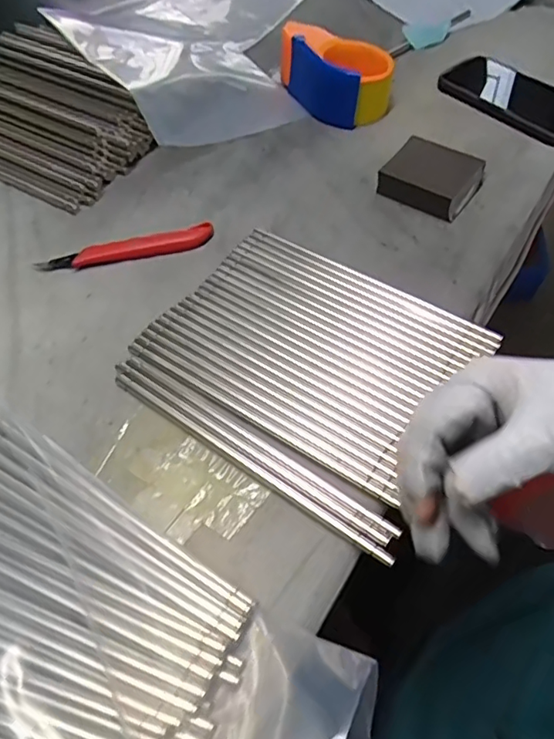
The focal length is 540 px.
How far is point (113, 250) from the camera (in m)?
0.478
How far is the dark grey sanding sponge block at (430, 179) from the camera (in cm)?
51.5
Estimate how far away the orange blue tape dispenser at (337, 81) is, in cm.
59.9
